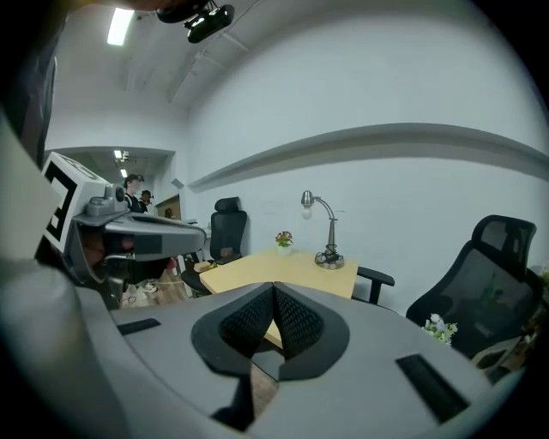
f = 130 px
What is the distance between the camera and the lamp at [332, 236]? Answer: The depth of the lamp at [332, 236] is 0.633 m.
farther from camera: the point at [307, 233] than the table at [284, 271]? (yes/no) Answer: Yes
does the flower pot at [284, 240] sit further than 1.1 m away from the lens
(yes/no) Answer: No
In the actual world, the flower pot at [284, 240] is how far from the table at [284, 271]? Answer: The segment joining the flower pot at [284, 240] and the table at [284, 271] has a length of 0.205 m.
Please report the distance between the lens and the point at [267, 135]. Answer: Looking through the camera, the point at [267, 135] is about 0.951 m away.
